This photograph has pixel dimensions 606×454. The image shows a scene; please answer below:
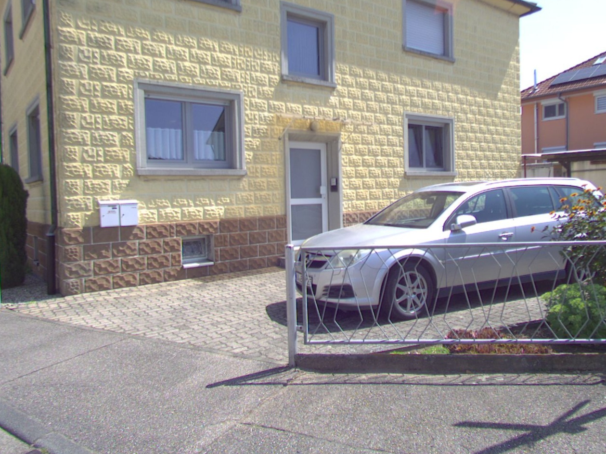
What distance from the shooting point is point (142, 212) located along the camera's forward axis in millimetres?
7663

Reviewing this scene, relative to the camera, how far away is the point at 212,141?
865 cm

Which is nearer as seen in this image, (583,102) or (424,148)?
(424,148)

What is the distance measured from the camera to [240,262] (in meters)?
8.65

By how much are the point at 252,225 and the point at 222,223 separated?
0.60m

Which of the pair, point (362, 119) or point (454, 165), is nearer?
point (362, 119)

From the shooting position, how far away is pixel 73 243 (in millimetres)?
7073

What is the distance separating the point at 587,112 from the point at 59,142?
2849 centimetres

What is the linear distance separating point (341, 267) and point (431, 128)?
8.21 meters

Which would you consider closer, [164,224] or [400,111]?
[164,224]

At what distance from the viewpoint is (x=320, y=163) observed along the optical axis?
32.9ft

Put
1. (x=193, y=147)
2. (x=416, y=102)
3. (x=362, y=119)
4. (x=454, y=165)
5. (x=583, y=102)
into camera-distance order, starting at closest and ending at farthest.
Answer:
1. (x=193, y=147)
2. (x=362, y=119)
3. (x=416, y=102)
4. (x=454, y=165)
5. (x=583, y=102)

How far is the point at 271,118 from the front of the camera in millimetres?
8938

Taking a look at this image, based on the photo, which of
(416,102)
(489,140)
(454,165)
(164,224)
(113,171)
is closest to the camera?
(113,171)

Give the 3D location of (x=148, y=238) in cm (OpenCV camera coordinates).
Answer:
(-242, 17, 769)

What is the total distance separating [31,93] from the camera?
914cm

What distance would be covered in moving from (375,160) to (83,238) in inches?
240

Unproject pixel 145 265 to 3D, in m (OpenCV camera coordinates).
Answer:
(-2.45, 0.57, 7.66)

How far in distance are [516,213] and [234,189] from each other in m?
4.66

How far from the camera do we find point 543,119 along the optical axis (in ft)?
95.0

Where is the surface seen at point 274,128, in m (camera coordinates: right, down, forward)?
(-0.54, -1.81, 8.99)

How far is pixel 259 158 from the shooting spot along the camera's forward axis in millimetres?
8818

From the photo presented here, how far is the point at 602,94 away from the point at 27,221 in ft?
94.2
